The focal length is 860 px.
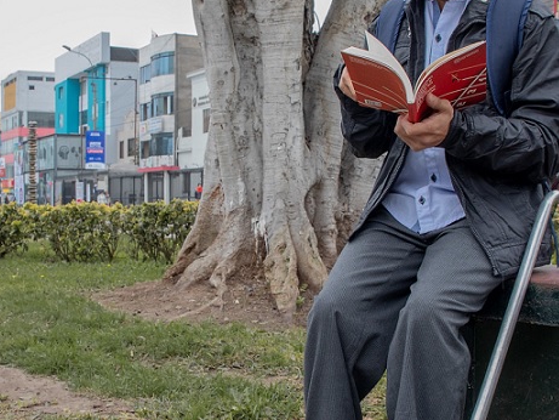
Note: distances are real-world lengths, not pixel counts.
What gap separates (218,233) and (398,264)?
4.82 metres

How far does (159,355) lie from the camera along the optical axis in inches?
190

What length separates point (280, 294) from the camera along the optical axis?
6.09 meters

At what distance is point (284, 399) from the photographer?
12.5ft

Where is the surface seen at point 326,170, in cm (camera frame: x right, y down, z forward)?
(37, -31, 683)

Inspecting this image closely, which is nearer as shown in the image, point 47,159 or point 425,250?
point 425,250

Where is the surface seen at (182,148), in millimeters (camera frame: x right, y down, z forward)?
(-5508, -3473, 48642)

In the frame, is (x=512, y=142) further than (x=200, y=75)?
No

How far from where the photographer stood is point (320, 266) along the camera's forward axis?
21.0ft

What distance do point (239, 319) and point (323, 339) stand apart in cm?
381

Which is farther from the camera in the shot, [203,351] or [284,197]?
[284,197]

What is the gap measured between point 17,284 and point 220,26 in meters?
3.35

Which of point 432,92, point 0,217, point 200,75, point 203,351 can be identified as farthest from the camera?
point 200,75

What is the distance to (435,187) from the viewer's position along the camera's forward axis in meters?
2.25

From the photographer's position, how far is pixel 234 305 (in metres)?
6.20

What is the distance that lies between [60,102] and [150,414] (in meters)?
65.2

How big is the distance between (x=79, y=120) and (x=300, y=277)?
199ft

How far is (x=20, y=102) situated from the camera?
77.4 m

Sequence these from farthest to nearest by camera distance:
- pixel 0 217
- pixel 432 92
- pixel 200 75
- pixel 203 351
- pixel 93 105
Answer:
pixel 93 105 → pixel 200 75 → pixel 0 217 → pixel 203 351 → pixel 432 92

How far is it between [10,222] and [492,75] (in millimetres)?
10129

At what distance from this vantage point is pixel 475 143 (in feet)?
6.63

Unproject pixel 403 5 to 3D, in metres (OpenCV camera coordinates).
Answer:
(0.34, -0.57, 2.42)

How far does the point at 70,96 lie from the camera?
213 feet
